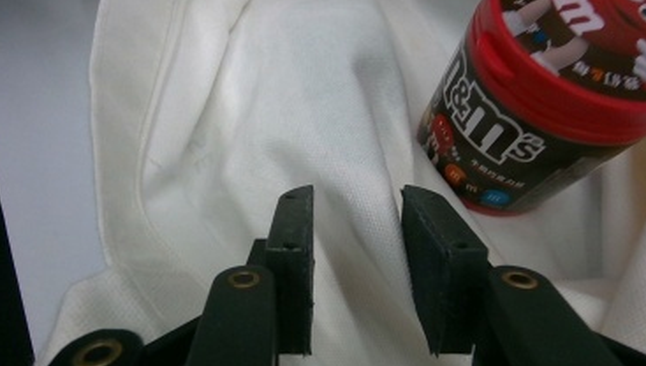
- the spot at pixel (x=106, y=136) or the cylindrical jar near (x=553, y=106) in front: The cylindrical jar near (x=553, y=106).
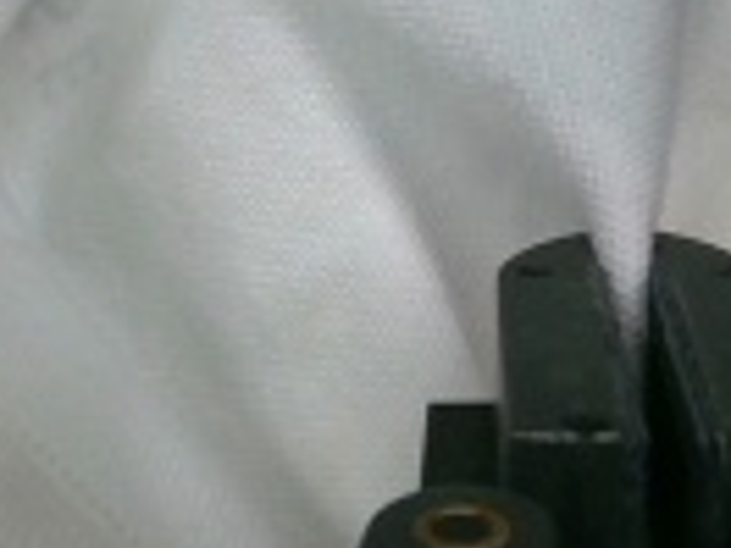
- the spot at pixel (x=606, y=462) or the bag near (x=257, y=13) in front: The spot at pixel (x=606, y=462).
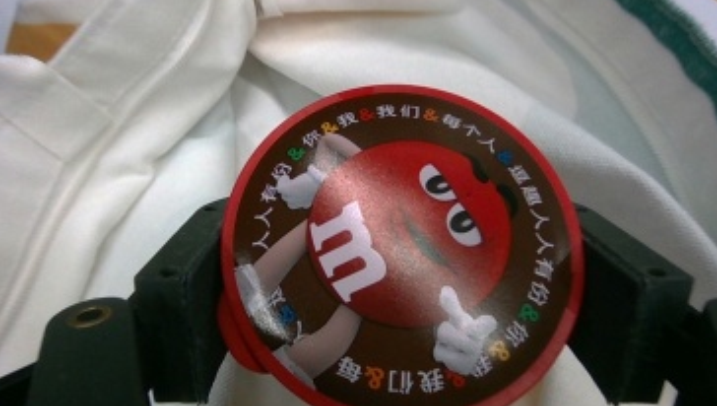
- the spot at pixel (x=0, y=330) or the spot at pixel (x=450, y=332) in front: The spot at pixel (x=450, y=332).
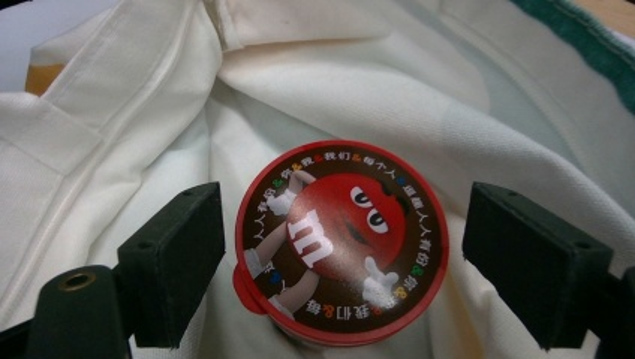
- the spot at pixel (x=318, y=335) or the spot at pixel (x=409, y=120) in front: The spot at pixel (x=318, y=335).
